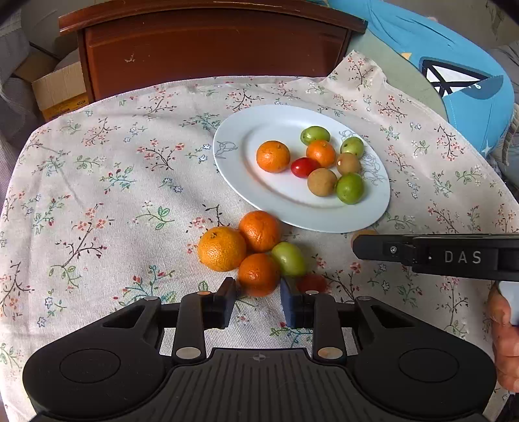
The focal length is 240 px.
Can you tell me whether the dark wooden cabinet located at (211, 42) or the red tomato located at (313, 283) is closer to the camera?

The red tomato is closest.

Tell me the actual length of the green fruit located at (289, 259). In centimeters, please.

2.9 cm, roughly.

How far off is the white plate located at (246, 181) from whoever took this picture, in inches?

About 8.5 in from the camera.

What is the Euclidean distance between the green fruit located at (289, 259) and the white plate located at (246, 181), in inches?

About 3.3 in, straight-line.

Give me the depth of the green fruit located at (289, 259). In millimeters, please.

Depth: 171 mm.

